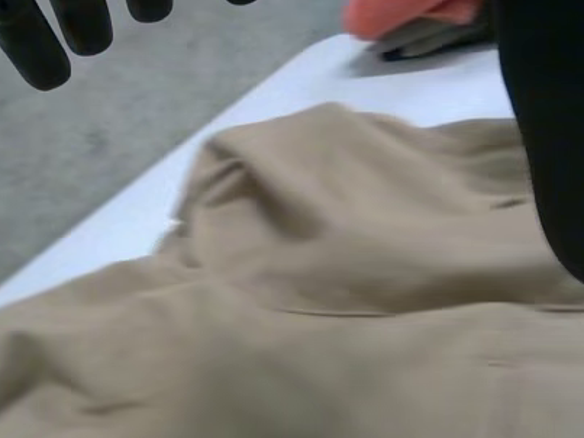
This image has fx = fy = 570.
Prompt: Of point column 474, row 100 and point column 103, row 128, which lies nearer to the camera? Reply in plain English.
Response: Point column 474, row 100 is closer.

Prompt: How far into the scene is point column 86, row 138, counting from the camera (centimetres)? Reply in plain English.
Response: Point column 86, row 138 sits about 70.1 centimeters away.

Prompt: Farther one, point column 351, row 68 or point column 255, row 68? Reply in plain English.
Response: point column 255, row 68

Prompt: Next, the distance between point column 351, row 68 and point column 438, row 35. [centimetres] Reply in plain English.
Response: roughly 14.7 centimeters

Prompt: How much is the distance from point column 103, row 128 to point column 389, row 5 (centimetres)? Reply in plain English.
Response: Just about 37.6 centimeters.

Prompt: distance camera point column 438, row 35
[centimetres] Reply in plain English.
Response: 62.3 centimeters, roughly.

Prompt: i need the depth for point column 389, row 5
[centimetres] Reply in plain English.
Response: That's 60.8 centimeters.

